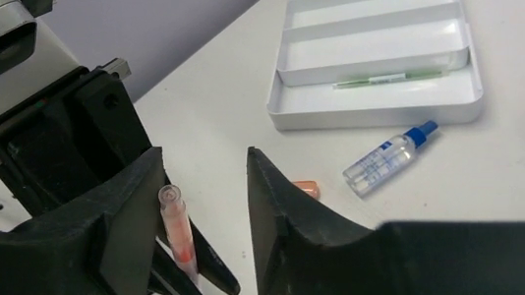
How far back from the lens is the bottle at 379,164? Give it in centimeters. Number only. 45.7
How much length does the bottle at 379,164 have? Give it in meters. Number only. 0.129
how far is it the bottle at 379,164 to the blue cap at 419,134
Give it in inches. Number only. 2.4
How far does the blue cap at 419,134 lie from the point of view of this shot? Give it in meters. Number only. 0.462
